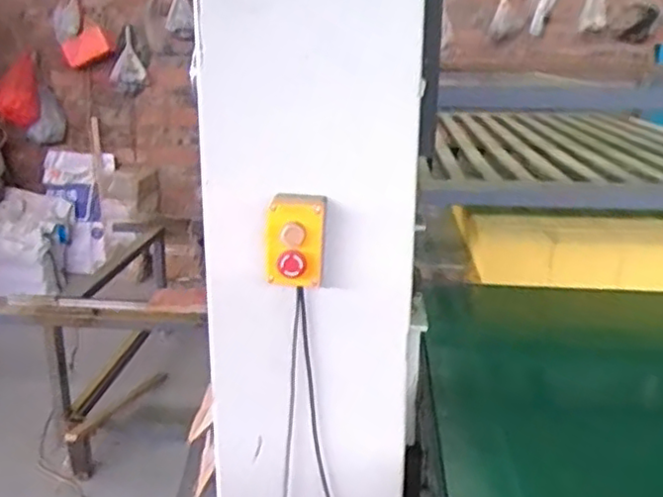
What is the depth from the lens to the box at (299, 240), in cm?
87.8
